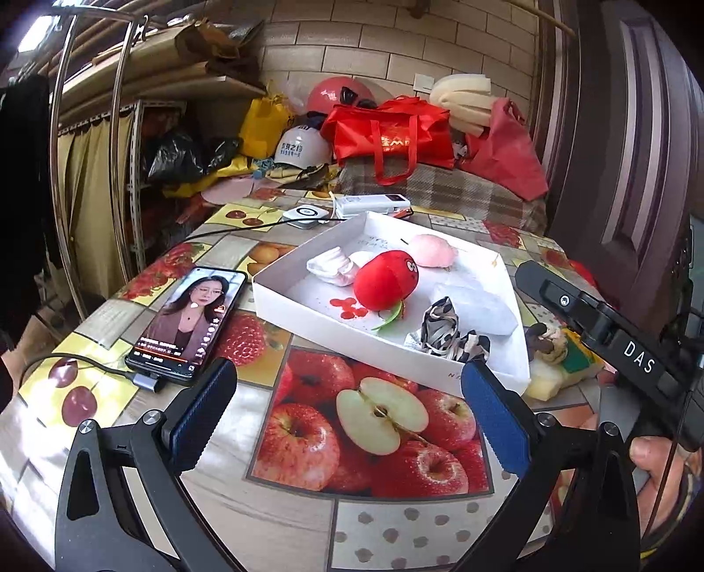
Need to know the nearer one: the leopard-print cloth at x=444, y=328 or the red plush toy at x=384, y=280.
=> The leopard-print cloth
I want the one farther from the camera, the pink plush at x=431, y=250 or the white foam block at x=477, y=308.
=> The pink plush
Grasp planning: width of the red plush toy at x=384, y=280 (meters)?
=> 0.067 meters
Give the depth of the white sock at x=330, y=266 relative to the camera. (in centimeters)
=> 30.2 centimeters
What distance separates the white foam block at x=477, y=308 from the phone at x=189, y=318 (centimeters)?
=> 27.1 centimeters
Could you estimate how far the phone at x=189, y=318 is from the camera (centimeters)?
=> 21.6 centimeters
